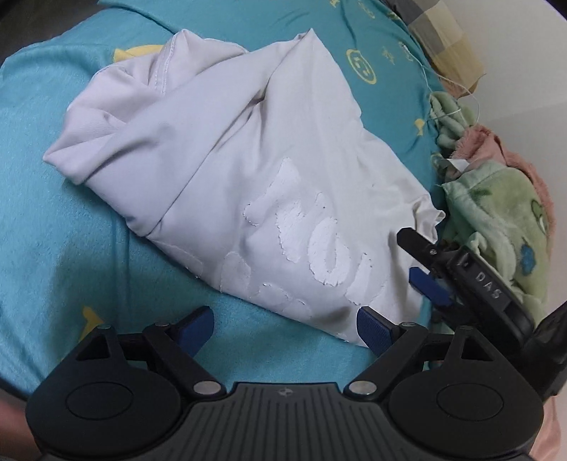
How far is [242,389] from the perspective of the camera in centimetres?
5.9

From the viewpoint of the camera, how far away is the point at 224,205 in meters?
0.140

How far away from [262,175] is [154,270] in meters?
0.087

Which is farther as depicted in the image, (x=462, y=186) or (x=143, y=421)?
(x=462, y=186)

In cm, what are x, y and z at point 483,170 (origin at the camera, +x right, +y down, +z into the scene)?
(42.5, -13.7, 44.0)

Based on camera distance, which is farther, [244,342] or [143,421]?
[244,342]

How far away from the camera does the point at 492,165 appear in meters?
0.434

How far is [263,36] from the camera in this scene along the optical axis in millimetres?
245

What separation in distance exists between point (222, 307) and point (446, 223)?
0.547m

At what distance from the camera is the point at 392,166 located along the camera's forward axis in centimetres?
27.5

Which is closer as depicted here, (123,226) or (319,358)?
(123,226)

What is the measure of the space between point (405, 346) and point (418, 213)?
0.265m

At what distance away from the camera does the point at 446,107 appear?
2.160 ft

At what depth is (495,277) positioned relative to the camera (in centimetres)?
13.5

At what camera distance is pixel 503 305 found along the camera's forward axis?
12.6 cm

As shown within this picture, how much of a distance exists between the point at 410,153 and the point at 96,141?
43.6 cm

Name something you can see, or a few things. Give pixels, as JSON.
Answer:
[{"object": "teal bedsheet", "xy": [52, 220]}]

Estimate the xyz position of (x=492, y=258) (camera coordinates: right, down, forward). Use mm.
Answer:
(371, 43, 363)
